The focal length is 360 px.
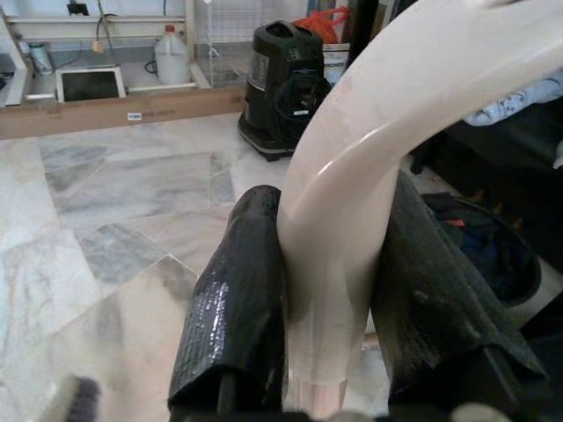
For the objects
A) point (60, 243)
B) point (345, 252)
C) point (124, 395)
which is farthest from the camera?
point (60, 243)

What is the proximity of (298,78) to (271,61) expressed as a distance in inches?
4.41

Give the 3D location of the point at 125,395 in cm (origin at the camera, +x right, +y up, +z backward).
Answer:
(-31.1, -37.5, -70.1)

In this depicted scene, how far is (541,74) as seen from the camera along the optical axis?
2.87 inches

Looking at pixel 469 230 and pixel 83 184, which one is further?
pixel 83 184

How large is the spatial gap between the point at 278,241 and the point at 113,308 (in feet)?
2.92

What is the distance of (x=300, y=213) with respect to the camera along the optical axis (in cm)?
6.2

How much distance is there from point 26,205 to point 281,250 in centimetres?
122.7

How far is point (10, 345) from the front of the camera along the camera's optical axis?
755mm

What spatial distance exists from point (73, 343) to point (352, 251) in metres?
0.89

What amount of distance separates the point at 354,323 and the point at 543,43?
0.07 m

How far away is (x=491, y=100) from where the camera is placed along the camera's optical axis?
0.08 meters

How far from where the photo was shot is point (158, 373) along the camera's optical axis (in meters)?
0.74

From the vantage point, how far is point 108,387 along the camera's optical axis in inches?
27.91

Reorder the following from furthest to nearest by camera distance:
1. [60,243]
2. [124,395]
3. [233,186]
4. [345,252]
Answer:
[233,186] → [60,243] → [124,395] → [345,252]

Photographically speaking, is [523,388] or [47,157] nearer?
[523,388]

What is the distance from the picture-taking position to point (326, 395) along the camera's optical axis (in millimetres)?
110

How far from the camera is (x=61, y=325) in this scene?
0.79 m

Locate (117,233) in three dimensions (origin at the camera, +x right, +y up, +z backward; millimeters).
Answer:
(-462, -77, -994)

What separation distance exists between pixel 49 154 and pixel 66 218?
0.35m

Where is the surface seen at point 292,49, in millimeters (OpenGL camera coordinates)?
(31, 486, -1107)

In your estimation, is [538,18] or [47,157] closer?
[538,18]

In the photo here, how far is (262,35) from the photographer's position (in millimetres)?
1165
